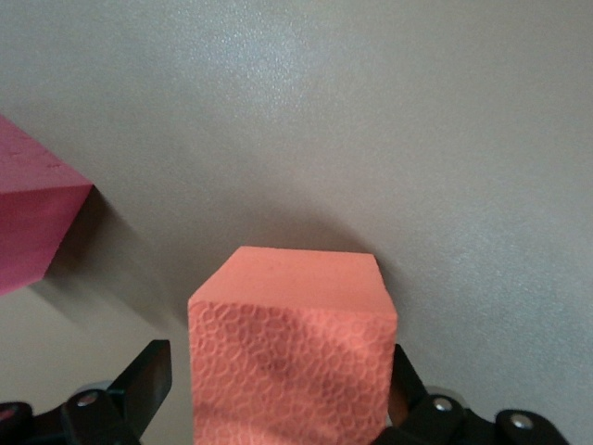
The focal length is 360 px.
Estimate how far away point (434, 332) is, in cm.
16.2
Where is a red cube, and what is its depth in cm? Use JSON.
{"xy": [32, 219], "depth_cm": 14.5}
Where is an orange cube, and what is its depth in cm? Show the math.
Position in the image: (292, 348)
Edge pixels: (190, 345), (394, 345)
Apparent size = 394 − 190 = 204 px
Actual size ≈ 6.0 cm
Depth = focal length × actual size / apparent size = 360 × 6.0 / 204 = 10.6 cm
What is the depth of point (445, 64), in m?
0.140
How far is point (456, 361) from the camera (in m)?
0.163
